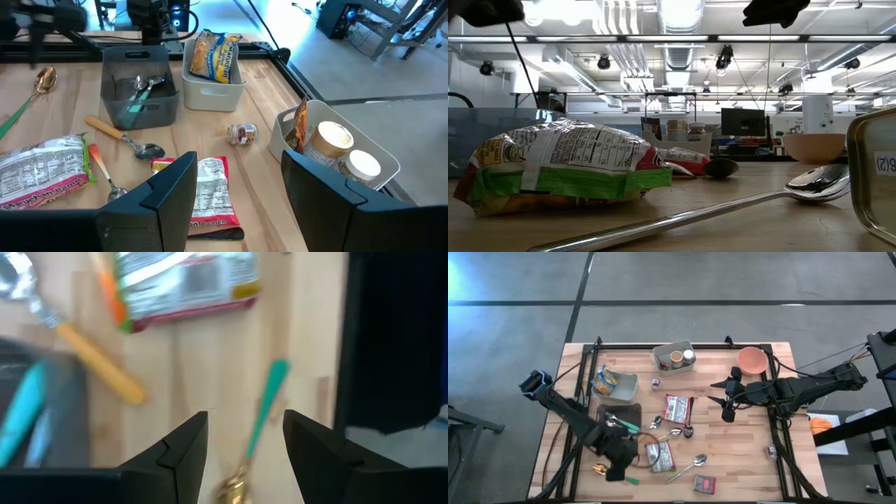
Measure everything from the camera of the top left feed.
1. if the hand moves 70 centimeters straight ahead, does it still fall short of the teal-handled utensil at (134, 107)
nope
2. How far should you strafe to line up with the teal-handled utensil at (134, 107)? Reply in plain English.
17.0 centimeters left to line up with the teal-handled utensil at (134, 107).
